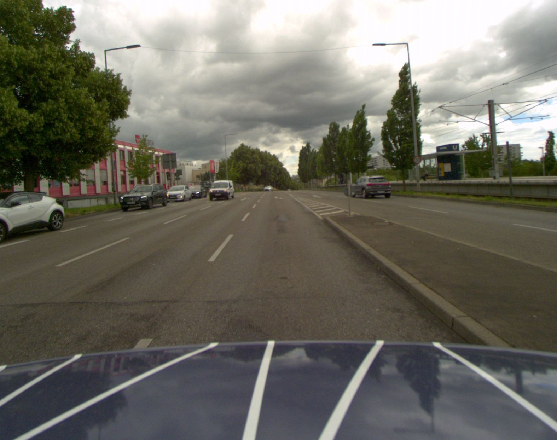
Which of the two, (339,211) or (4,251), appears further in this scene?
(339,211)

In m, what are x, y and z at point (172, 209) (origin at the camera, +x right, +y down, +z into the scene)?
(-6.72, -0.72, 20.25)

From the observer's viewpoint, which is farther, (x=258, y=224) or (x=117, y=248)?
(x=258, y=224)

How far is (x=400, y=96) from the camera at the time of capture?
25.1 metres

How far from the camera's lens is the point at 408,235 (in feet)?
27.3

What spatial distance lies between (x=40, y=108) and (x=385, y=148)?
23226 mm

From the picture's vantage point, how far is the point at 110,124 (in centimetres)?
1749

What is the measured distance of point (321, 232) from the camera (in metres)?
9.86

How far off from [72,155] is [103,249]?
10.2 metres

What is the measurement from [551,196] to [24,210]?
26051mm

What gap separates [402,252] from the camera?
21.5ft

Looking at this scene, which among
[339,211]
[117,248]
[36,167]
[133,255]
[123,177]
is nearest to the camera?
[133,255]

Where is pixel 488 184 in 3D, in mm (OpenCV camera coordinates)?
(15147, -2652, 23409)

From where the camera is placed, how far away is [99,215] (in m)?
18.6

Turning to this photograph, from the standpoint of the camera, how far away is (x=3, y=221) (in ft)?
30.5

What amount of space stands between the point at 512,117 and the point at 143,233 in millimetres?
28794

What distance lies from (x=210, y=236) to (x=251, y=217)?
472 cm

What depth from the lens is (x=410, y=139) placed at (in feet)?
81.7

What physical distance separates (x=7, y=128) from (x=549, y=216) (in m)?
19.9

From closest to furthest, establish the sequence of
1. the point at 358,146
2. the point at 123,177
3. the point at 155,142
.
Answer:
the point at 358,146 < the point at 123,177 < the point at 155,142

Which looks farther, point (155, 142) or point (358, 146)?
point (155, 142)

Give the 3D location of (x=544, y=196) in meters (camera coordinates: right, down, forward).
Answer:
(16.17, -1.54, 19.93)

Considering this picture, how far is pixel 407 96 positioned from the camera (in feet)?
81.6
